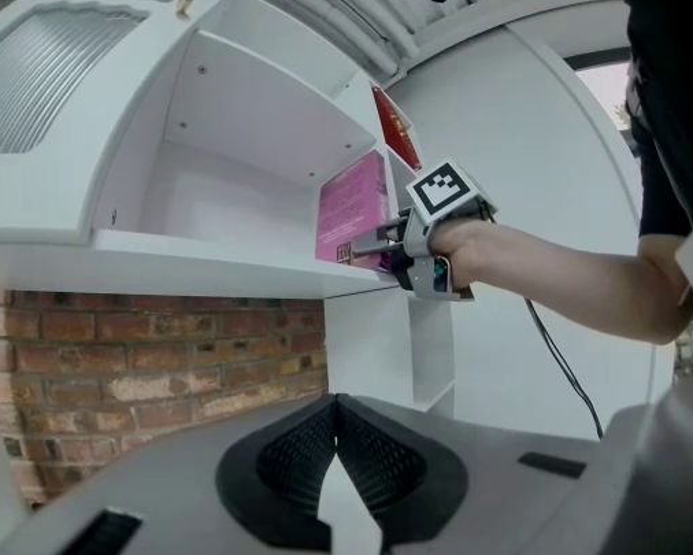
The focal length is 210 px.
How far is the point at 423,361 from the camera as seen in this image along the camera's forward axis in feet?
1.92

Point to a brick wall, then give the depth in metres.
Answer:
[148,385], 0.259 metres

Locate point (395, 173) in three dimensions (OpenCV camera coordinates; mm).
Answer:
(134, -283, 534)

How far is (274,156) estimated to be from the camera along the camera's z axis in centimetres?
42.9

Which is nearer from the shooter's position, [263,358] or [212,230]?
[212,230]

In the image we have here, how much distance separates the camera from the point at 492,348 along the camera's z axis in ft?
2.37

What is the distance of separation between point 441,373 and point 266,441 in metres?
0.62

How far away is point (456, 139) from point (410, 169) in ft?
2.22

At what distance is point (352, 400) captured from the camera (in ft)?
0.32

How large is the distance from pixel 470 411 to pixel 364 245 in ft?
3.04

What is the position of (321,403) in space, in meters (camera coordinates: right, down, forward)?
(-0.012, 0.064, 0.093)

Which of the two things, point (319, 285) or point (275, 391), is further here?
point (275, 391)

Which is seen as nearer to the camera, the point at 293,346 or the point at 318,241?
the point at 318,241

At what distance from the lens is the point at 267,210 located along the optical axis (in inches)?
17.97

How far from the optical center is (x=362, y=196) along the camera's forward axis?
1.207ft

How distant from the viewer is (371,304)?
41.1 cm

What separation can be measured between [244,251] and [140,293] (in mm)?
288

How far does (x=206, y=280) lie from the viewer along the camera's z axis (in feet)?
0.71
